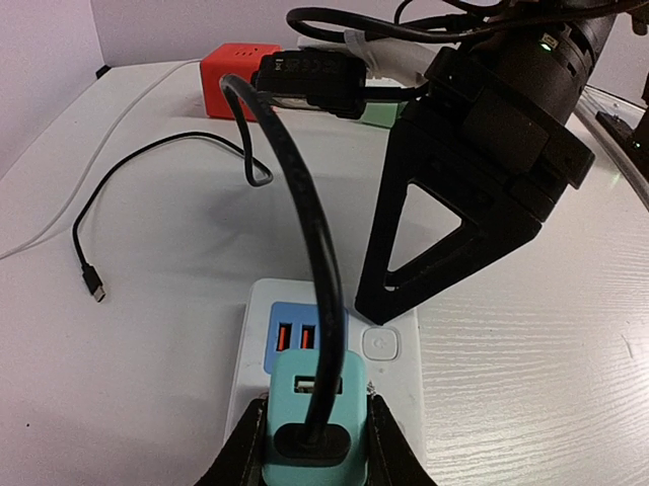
[request] in the picture how much farther away the surface at (299, 248) is than the surface at (372, 350)
Reply in plain English.
[reply] The distance from the camera to the surface at (299, 248) minus the distance to the surface at (372, 350) comes out to 7.3 cm.
[request] Roughly how far is the surface at (187, 71) from the surface at (385, 332) in the actual scene? Reply in plain English.
[reply] As the crow flies, the surface at (187, 71) to the surface at (385, 332) is 40.7 cm.
[request] I need the actual distance from the surface at (299, 248) to the surface at (372, 350), not the on-screen one. Reply in plain English.
[reply] The surface at (299, 248) and the surface at (372, 350) are 9.0 cm apart.
[request] Depth of the surface at (536, 293) from the viewer? Reply in plain English.
[reply] Along the camera's viewing axis, the surface at (536, 293) is 19.2 cm out.
[request] what is distance between the surface at (487, 315) and the surface at (485, 449)
Reply in plain English.
[reply] The segment joining the surface at (487, 315) and the surface at (485, 449) has a length of 7.8 cm.
[request] How much more distant from the viewpoint is the surface at (187, 71) than the surface at (487, 315)? Reply in plain English.
[reply] Subtracting the depth of the surface at (487, 315) from that of the surface at (187, 71) gives 21.0 cm.
[request] Need depth of the surface at (485, 449) from the camera. Reply in plain English.
[reply] The surface at (485, 449) has a depth from the camera of 13.2 cm.
